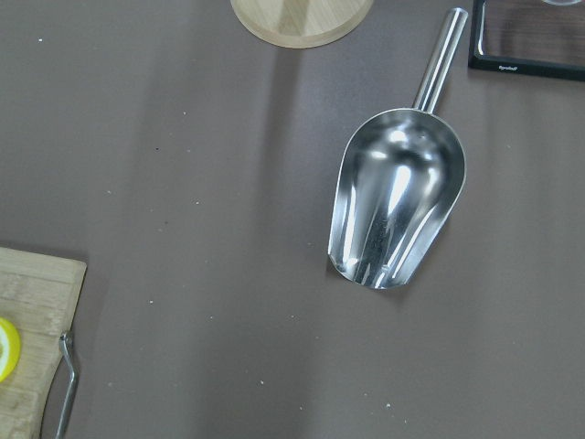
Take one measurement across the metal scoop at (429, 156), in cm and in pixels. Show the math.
Real size ≈ 9.0 cm
Edge pixels: (365, 122), (464, 175)
Size in pixels = √((464 - 365)² + (175 - 122)²) = 112 px
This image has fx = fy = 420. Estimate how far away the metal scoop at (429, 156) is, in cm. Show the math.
Distance from the camera = focal length · real size / size in pixels = 420 · 9.0 / 112 = 33.8 cm
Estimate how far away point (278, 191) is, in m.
0.39
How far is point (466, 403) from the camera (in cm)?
33.7
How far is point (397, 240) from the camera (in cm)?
34.6
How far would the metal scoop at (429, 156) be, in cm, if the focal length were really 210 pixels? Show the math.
Distance from the camera = focal length · real size / size in pixels = 210 · 9.0 / 112 = 16.9 cm
